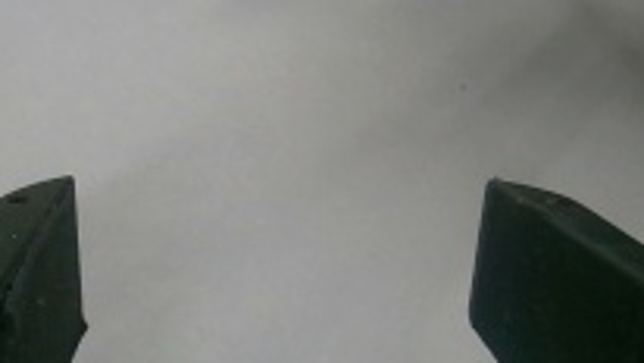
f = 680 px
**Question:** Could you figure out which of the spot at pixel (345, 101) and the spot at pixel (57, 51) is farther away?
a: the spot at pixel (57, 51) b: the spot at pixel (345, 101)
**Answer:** b: the spot at pixel (345, 101)

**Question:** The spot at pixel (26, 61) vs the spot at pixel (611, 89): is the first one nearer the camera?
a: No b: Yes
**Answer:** b: Yes

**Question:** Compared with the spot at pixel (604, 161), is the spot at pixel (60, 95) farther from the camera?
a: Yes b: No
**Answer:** b: No

